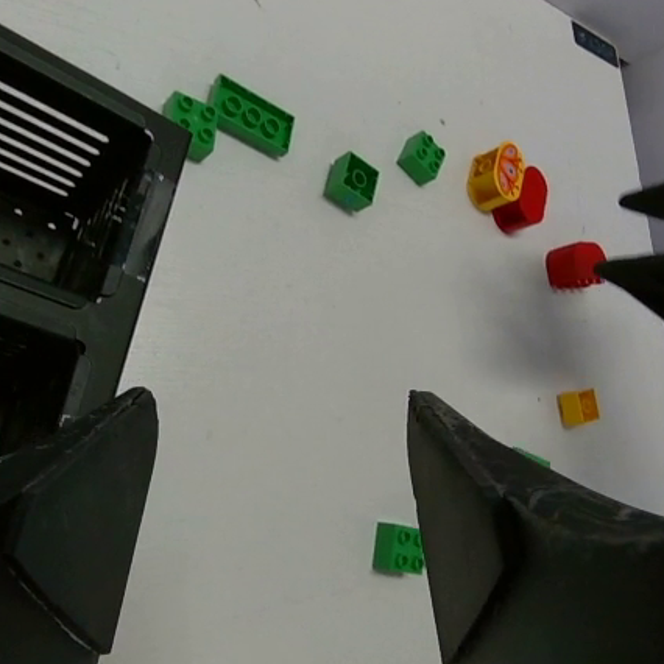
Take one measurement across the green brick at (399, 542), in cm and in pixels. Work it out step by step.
Actual size ≈ 3.5 cm
Edge pixels: (399, 524), (399, 575)
Apparent size = 575 - 524 = 51 px
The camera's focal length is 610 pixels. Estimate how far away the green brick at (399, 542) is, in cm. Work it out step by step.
Distance from the camera = focal length × actual size / apparent size = 610 × 3.5 / 51 = 41.9 cm
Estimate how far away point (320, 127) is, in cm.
48.0
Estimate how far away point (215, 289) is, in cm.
40.1
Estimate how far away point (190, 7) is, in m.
0.43
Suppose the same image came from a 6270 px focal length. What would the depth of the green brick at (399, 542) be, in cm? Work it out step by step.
Distance from the camera = focal length × actual size / apparent size = 6270 × 3.5 / 51 = 430.3 cm
